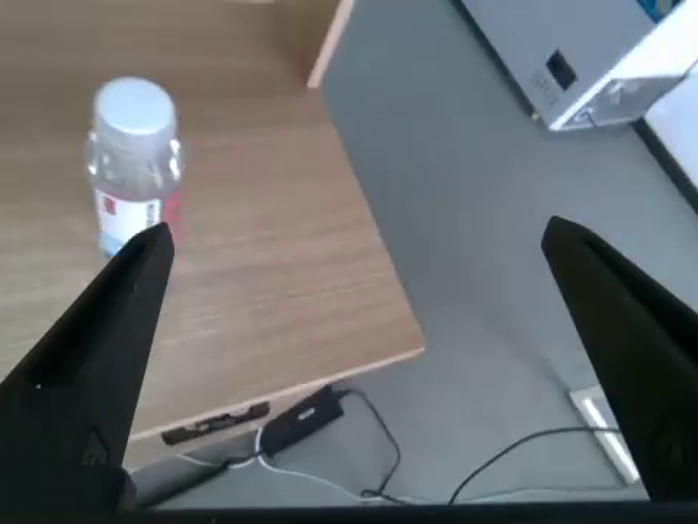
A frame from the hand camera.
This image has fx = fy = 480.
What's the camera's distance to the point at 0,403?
Roughly 6.7 cm.

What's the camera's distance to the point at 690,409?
Roughly 7.8 cm.

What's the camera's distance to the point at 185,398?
Roughly 37.0 cm.

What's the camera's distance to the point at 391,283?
Roughly 50.3 cm.

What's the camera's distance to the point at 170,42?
Roughly 51.5 cm.

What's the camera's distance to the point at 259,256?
Roughly 45.3 cm.

